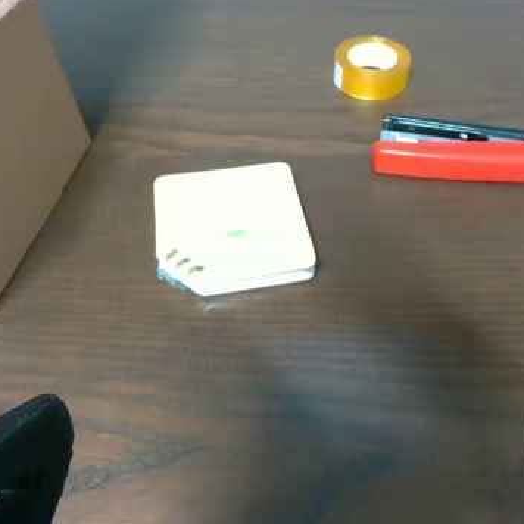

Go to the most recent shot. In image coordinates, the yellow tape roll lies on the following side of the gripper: right.
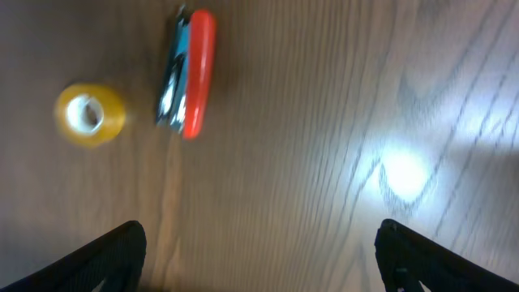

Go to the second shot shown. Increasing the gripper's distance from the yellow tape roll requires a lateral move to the right.
